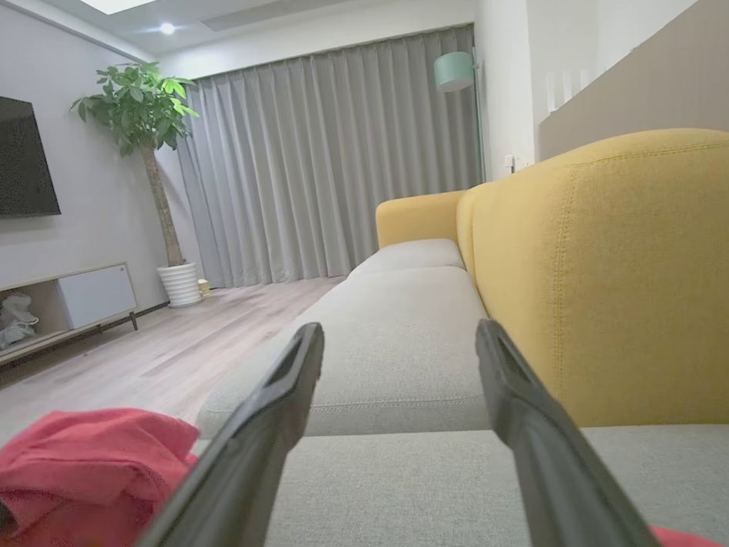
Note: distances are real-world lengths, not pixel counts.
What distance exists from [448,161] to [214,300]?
2.525 m

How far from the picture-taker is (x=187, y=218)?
4021mm

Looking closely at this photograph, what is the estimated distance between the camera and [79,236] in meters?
2.851

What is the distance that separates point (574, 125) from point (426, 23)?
2.815 m

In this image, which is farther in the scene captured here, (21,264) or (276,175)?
(276,175)

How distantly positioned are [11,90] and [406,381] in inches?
129.84

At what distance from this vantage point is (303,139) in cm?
383.7

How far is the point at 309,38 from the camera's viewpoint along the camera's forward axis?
363.6 centimetres

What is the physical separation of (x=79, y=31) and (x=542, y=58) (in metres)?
3.390

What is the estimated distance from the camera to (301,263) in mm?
4044

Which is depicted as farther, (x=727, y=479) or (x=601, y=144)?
(x=601, y=144)

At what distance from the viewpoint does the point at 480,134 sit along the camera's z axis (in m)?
3.413

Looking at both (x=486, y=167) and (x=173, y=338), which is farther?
(x=486, y=167)

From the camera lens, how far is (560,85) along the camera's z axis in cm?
155.3

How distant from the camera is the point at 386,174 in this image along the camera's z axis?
3.755 m

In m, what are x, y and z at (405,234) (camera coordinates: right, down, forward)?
(0.315, -0.294, 2.904)

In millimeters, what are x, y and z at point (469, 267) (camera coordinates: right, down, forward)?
(461, -25, 1632)

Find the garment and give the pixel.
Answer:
[80,456]
